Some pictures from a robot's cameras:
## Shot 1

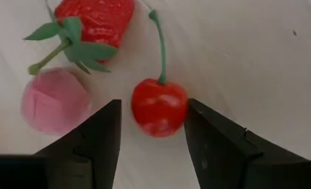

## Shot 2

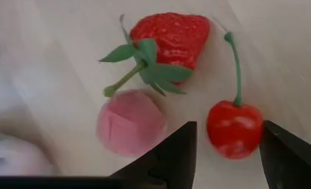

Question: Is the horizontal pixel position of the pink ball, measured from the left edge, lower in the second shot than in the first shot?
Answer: no

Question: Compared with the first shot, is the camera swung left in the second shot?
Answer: yes

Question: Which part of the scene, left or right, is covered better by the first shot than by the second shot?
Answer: right

